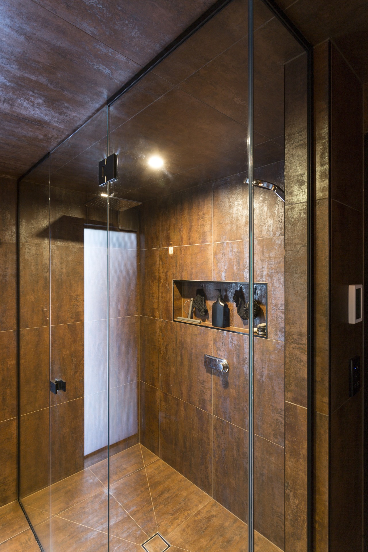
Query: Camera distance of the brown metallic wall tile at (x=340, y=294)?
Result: approximately 111.6 cm
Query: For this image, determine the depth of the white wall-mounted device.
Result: approximately 117.4 cm
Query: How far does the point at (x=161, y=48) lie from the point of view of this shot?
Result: approximately 108.6 cm
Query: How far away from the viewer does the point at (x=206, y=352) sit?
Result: approximately 95.1 cm
